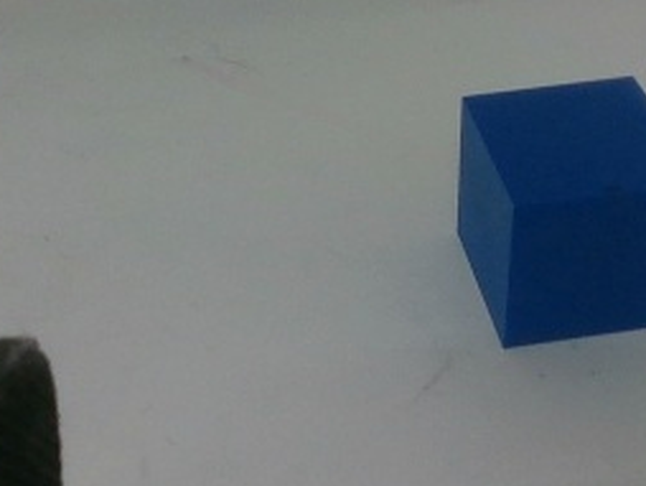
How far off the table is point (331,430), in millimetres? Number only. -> 0
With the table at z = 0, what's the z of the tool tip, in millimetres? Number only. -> 139
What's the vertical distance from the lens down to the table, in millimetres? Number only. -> 232
